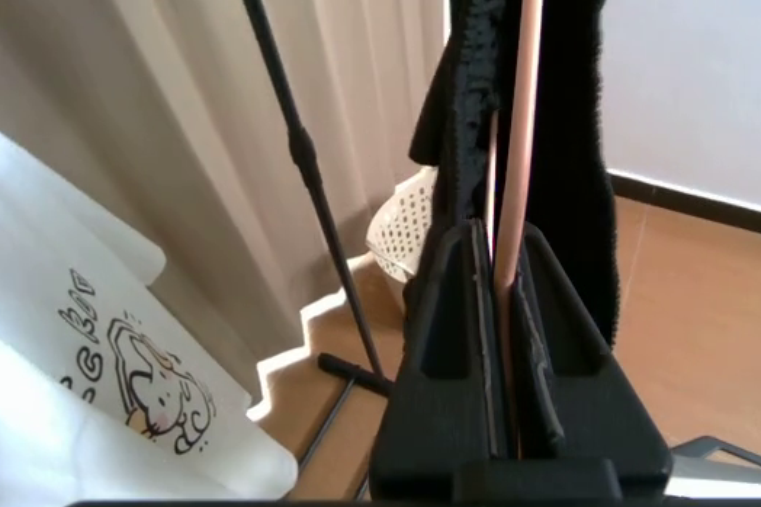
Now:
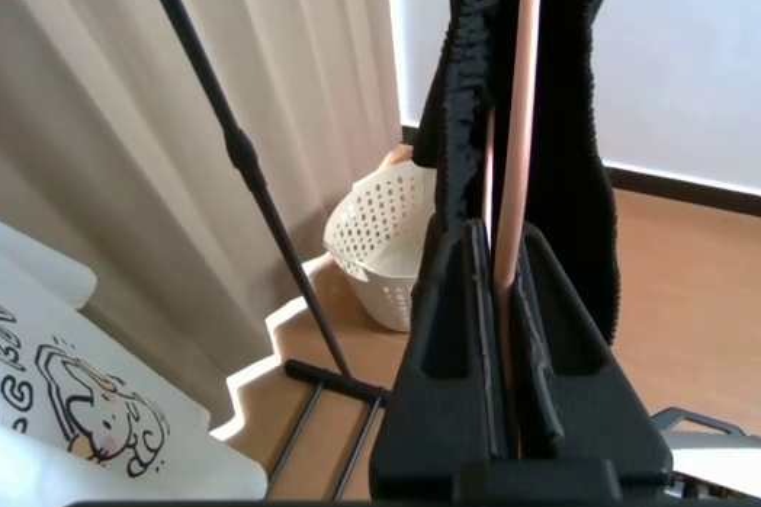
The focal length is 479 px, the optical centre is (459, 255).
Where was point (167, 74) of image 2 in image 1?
[235, 71]
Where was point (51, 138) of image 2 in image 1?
[129, 127]
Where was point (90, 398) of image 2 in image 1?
[150, 375]
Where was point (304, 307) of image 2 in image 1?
[341, 302]
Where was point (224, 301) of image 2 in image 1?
[268, 291]
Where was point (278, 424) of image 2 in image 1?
[308, 416]
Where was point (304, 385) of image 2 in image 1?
[335, 379]
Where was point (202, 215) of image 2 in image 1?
[254, 207]
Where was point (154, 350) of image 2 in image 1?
[201, 334]
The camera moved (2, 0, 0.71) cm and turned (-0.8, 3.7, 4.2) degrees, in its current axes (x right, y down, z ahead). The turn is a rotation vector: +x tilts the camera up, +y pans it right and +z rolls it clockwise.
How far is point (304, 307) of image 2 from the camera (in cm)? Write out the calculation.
In image 1: (341, 302)
Lens distortion: small
With the camera's turn undone = (341, 302) rotated by (0.8, -3.7, -4.2) degrees = (311, 306)
Disparity in x = 311 − 304 = 7 px, too small to triangulate
Depth ≈ 141.4 cm
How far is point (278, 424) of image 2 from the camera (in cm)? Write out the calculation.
In image 1: (308, 416)
Lens distortion: small
With the camera's turn undone = (308, 416) rotated by (0.8, -3.7, -4.2) degrees = (286, 424)
Disparity in x = 286 − 278 = 8 px, too small to triangulate
Depth ≈ 117.3 cm
